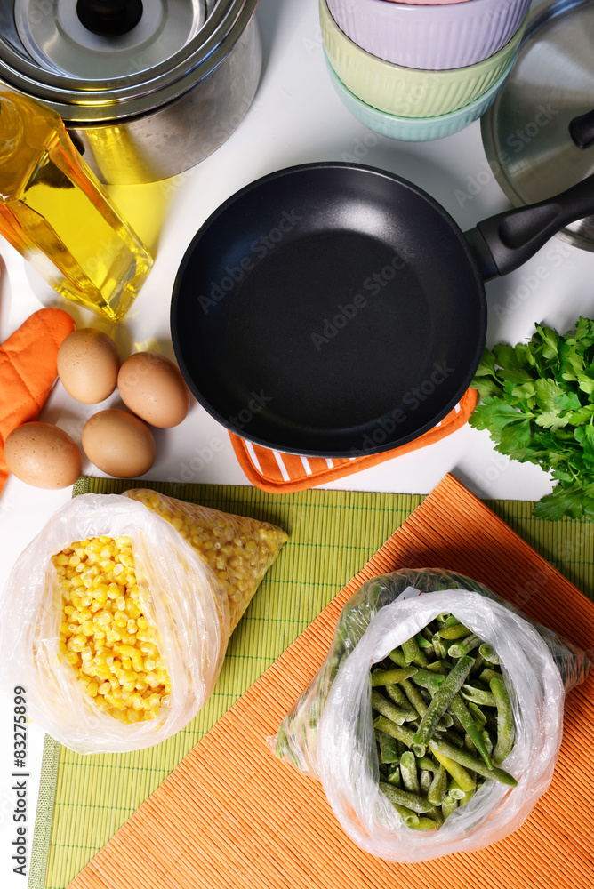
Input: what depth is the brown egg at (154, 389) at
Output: Close to 24.6 in.
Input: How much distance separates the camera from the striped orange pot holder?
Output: Its depth is about 25.4 in.
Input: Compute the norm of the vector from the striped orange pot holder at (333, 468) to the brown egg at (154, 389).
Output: The distance is about 5.2 in.
